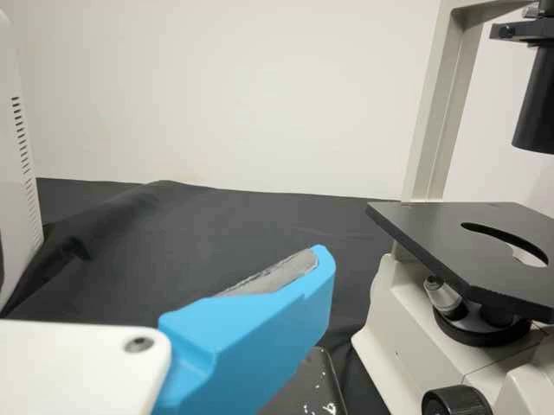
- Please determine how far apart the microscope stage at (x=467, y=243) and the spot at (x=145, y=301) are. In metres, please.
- 0.433 m
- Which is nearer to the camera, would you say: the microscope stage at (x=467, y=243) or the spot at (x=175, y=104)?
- the microscope stage at (x=467, y=243)
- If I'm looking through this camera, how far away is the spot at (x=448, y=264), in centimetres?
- 26.8 cm
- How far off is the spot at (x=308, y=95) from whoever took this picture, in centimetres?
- 106.7 cm
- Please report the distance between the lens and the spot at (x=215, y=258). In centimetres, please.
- 69.6 cm
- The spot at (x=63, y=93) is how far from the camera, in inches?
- 42.7 in
